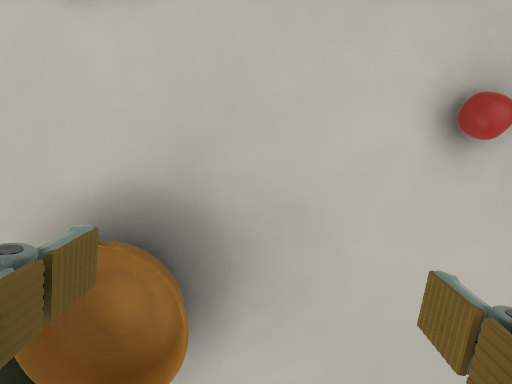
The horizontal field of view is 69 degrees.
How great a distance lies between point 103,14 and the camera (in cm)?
24.1

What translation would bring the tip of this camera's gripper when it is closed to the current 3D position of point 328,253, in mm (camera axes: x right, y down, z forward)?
(50, -1, 68)

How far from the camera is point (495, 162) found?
0.253 metres

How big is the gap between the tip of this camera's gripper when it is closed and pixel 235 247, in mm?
71

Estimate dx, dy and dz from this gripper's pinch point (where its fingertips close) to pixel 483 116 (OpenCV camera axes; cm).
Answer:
(13.3, -9.1, 2.1)

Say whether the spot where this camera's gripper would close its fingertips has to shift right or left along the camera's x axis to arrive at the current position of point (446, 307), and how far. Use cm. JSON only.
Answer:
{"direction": "right", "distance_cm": 8.8}

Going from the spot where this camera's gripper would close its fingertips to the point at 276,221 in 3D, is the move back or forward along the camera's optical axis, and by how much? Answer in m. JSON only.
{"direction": "forward", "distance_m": 0.064}

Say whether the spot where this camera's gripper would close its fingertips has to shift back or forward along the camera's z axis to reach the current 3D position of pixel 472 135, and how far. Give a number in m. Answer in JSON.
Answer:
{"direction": "forward", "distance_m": 0.032}

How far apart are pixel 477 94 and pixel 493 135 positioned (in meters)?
0.027

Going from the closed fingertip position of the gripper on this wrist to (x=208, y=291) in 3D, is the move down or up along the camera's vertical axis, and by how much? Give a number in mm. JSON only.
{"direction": "down", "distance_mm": 28}

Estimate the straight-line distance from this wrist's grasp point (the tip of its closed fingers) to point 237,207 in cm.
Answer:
7.3

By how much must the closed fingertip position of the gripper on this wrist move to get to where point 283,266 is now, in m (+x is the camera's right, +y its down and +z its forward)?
(0.018, 0.009, 0.070)

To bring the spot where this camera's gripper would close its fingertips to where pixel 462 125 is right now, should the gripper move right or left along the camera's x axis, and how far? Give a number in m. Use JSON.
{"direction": "right", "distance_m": 0.128}

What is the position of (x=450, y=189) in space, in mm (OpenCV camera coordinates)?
(135, -2, 257)

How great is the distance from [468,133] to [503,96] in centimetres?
2.7

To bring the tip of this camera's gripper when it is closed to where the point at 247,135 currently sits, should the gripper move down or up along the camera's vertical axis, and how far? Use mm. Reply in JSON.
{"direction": "up", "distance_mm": 84}

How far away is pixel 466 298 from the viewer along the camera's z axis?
16.6cm

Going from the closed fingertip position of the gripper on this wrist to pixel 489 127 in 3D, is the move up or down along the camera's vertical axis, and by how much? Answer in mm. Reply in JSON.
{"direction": "up", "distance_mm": 84}

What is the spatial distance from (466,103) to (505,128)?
0.027 metres

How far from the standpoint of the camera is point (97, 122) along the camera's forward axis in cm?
25.4
